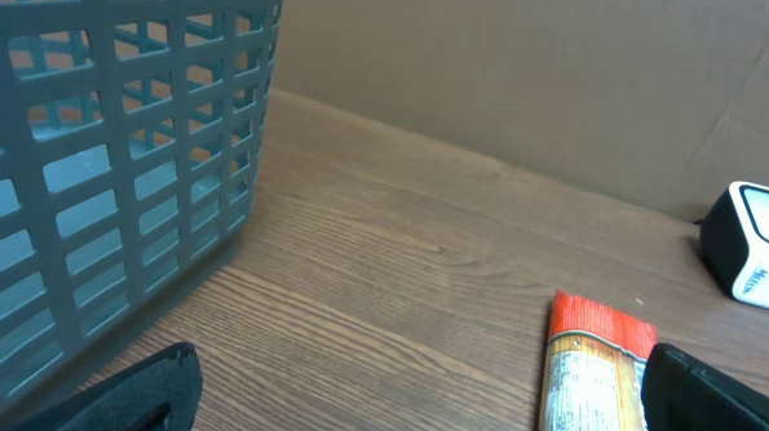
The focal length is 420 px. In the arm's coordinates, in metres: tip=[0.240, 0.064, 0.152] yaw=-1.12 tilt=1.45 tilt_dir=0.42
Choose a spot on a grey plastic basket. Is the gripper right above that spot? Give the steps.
Grey plastic basket: at (136, 62)
Going straight down, the gripper lands: below the image
Offset right in the image ≈ -0.120 m
Offset up in the image ≈ 0.116 m
Image right, in the arm's axes = (cos(yaw), sin(yaw)) = (cos(-1.12), sin(-1.12)) = (0.436, -0.900)
Image up, in the arm's axes = (-sin(yaw), cos(yaw)) = (0.900, 0.436)
Move = offset right × image right + offset up × image up = -0.120 × (0.436, -0.900) + 0.116 × (0.900, 0.436) = (0.052, 0.159) m
New position = tip + move = (0.240, 0.064) + (0.052, 0.159) = (0.292, 0.223) m
Distance to move = √(0.052² + 0.159²) = 0.167 m
Lined up (within 0.02 m)? 0.167 ≥ 0.02, so no
